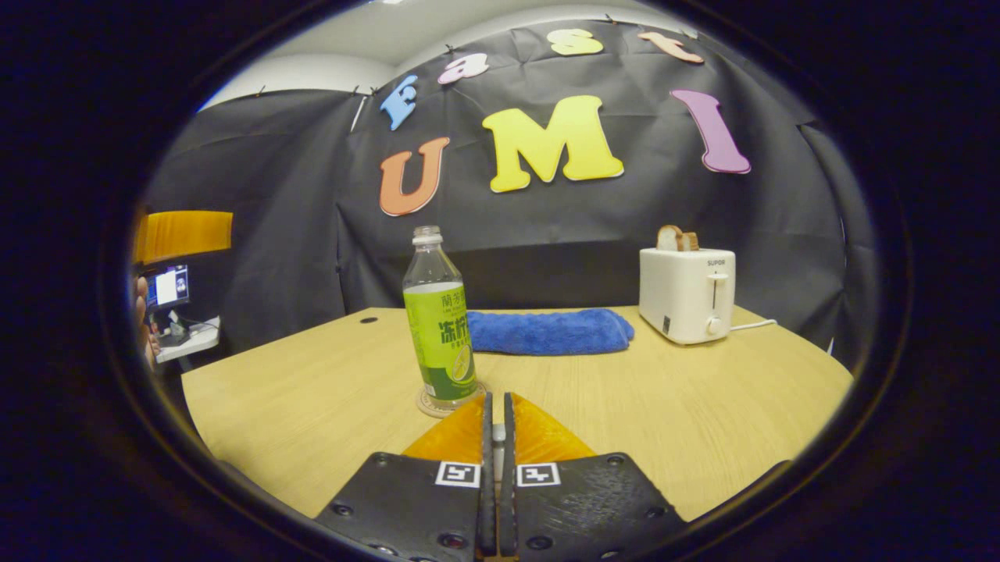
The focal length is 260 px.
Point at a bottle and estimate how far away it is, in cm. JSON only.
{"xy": [432, 282], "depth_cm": 22.8}
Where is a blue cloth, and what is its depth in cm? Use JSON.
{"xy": [584, 332], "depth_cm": 42.4}
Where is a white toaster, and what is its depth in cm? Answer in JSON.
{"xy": [685, 278], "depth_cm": 32.1}
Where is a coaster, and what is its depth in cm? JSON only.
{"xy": [439, 412], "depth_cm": 24.8}
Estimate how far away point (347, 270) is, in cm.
98.9
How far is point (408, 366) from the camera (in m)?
0.39
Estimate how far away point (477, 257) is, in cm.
76.1
